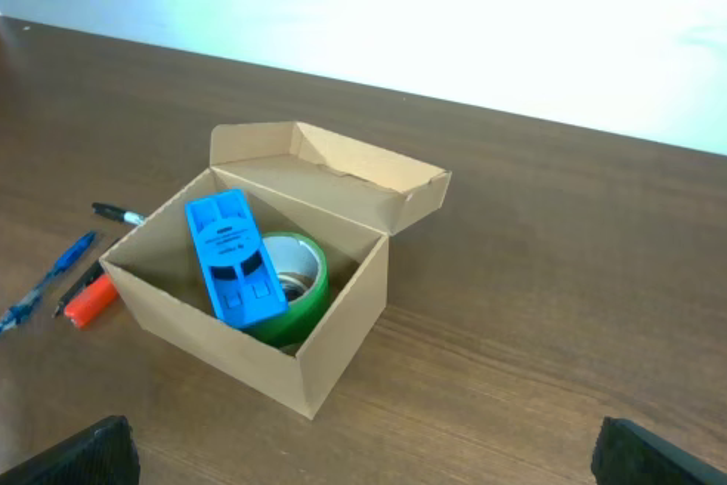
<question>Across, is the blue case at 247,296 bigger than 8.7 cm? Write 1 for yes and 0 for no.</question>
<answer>0</answer>
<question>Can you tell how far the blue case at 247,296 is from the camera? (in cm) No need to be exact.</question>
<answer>37 cm</answer>
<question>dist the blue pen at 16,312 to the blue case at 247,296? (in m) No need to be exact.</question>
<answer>0.27 m</answer>
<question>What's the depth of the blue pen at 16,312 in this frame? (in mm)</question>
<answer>462 mm</answer>
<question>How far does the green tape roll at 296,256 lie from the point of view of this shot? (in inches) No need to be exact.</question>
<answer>17 in</answer>
